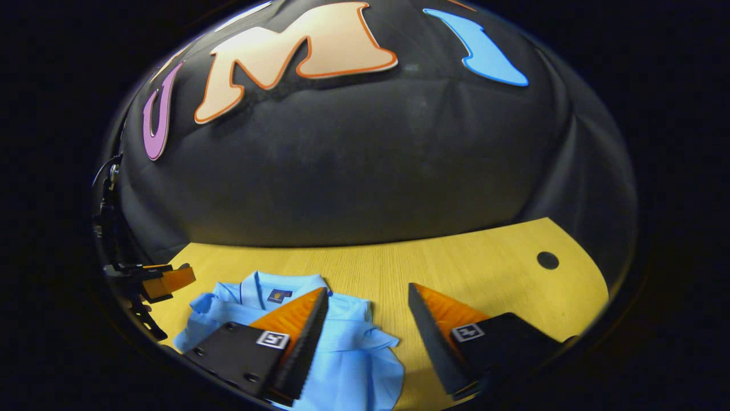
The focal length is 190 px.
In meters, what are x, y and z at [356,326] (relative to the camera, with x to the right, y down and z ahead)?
(-0.010, 0.159, 0.177)

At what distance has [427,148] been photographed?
0.815 feet

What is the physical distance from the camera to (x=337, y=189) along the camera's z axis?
288 mm

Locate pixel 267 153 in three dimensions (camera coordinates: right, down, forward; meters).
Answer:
(-0.159, -0.104, 0.251)

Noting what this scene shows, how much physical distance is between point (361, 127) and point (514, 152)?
285 mm

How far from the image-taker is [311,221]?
1.068ft

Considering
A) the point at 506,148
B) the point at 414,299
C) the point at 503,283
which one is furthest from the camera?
the point at 506,148

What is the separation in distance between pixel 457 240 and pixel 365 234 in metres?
0.183

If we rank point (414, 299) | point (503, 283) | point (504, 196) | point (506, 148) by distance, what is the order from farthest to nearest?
point (504, 196)
point (506, 148)
point (503, 283)
point (414, 299)

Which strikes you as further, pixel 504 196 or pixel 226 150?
pixel 504 196

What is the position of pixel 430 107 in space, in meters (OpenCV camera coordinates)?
(0.095, -0.170, 0.215)

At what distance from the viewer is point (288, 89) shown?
0.198 metres

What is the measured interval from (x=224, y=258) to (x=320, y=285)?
29.8cm

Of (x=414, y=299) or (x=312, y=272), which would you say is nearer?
(x=414, y=299)

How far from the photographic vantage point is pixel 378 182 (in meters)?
0.280

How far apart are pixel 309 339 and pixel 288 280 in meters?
0.227

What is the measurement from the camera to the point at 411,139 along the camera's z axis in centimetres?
24.3

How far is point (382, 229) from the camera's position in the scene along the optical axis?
1.093ft

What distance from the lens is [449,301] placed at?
104 millimetres

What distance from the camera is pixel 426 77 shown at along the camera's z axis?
0.190 meters

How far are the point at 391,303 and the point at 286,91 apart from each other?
384mm

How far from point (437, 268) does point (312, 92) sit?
1.204 feet
